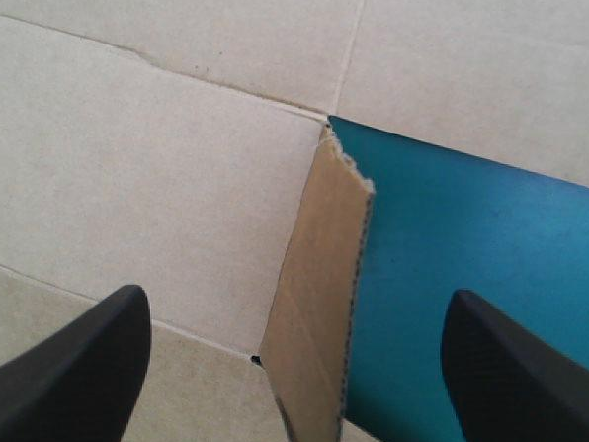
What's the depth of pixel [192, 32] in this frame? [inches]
Approx. 7.3 in
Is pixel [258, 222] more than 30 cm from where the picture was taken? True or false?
False
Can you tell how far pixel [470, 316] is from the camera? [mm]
Approx. 107 mm
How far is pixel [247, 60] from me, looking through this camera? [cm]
Approx. 18.5 cm
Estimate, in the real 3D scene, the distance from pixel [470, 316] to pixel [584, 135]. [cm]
Approx. 10.2 cm
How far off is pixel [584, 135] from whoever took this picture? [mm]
Approx. 170 mm
